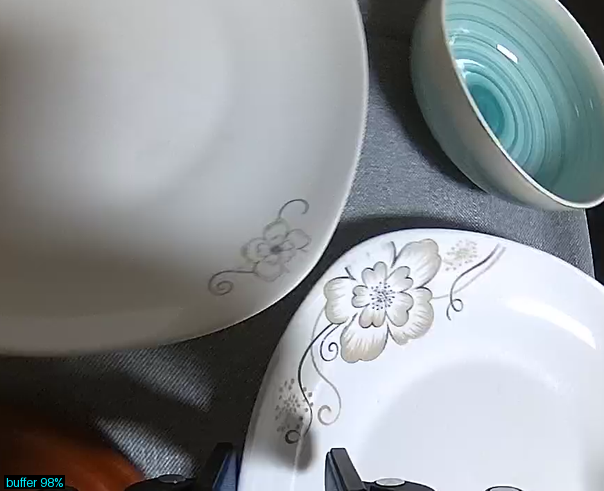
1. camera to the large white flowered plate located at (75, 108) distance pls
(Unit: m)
That's 0.166 meters.
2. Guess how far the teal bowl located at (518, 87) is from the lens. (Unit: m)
I'd say 0.252 meters.
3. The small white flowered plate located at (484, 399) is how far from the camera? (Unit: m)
It's roughly 0.193 meters from the lens.
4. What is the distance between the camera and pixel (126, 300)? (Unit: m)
Depth: 0.148 meters.
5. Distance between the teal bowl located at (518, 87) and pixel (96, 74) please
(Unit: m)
Around 0.204 meters.
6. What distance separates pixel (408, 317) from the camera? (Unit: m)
Close to 0.181 meters.
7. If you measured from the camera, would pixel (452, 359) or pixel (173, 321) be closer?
Pixel (173, 321), by the look of it.
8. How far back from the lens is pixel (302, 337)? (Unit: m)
It's 0.159 meters away.
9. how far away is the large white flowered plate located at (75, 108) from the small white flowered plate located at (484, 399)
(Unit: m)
About 0.188 meters.
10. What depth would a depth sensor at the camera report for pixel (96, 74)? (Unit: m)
Depth: 0.171 meters.
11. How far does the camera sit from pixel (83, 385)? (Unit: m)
0.155 meters, roughly.
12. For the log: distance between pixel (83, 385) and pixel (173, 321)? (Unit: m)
Approximately 0.041 meters.
